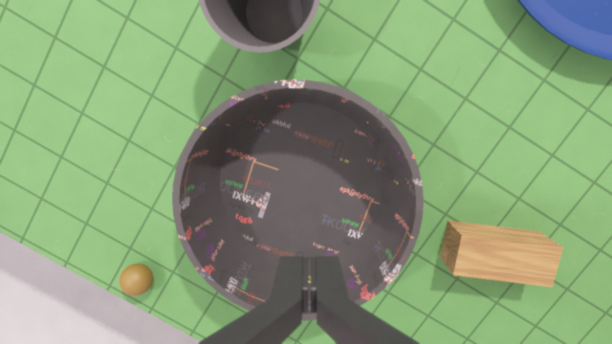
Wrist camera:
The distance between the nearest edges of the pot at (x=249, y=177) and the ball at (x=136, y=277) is 69 mm.
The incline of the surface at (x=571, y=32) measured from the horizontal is 24 degrees.
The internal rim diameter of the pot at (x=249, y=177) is 150 mm.
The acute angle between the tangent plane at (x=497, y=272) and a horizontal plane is 0 degrees.
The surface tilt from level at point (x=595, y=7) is 0 degrees.
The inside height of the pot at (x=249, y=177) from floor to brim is 59 mm.
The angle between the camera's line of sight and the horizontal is 78 degrees.
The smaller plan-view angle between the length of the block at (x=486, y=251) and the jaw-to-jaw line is 7 degrees.
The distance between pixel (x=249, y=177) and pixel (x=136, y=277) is 120 mm.
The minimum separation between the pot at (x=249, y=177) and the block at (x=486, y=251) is 44 mm.
